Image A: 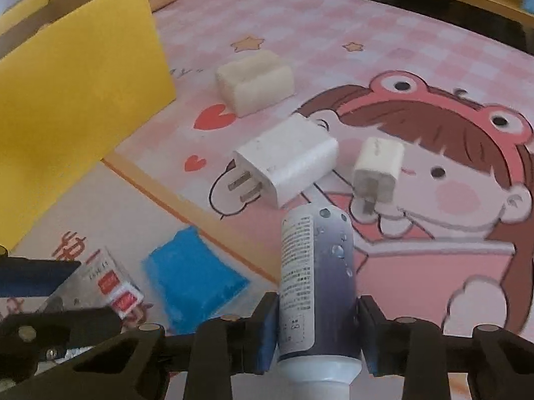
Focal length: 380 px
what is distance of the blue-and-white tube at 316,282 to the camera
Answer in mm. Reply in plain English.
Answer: Close to 129 millimetres.
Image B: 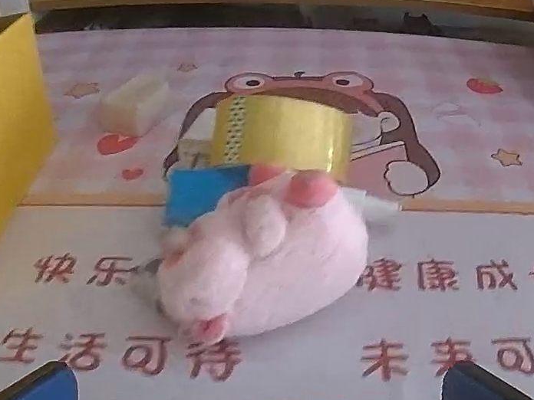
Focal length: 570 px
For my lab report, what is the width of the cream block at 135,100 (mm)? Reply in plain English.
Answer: 68 millimetres
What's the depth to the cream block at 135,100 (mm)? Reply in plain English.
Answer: About 462 millimetres.
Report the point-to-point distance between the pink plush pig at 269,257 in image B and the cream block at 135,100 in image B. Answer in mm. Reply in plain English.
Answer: approx 251 millimetres
